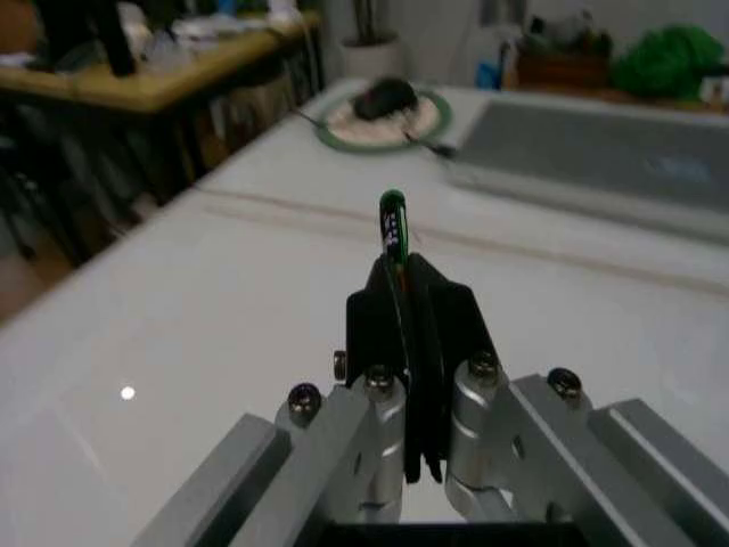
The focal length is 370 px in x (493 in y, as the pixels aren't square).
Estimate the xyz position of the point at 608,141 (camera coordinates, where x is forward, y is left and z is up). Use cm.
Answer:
(41.6, -28.5, 11.5)

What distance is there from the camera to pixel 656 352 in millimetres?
256

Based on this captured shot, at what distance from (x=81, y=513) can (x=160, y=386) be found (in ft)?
0.247

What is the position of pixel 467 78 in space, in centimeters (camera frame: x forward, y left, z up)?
(209.2, -61.7, 84.5)

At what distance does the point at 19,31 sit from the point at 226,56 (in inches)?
40.41

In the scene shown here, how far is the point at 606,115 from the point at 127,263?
58.7 centimetres

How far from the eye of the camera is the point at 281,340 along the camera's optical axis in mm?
302

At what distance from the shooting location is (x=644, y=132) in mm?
425

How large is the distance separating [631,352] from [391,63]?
6.509 feet

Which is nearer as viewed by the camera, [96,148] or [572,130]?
[572,130]

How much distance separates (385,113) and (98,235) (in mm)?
1666

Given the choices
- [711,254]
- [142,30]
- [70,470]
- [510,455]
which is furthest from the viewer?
[142,30]

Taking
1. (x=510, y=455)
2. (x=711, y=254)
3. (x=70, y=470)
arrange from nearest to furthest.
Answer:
(x=510, y=455), (x=70, y=470), (x=711, y=254)

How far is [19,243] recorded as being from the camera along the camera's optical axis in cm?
192.3

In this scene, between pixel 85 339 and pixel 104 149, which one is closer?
pixel 85 339

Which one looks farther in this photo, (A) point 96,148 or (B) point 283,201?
(A) point 96,148

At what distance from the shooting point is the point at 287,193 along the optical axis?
457mm

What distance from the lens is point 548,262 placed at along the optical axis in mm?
327

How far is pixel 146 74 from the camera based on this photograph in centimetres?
103.1

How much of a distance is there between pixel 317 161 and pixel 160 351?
280 mm

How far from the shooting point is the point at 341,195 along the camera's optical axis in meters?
0.440

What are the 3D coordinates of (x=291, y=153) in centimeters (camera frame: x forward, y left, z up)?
(53.2, 9.9, 13.3)

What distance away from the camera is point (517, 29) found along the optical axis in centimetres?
150.6
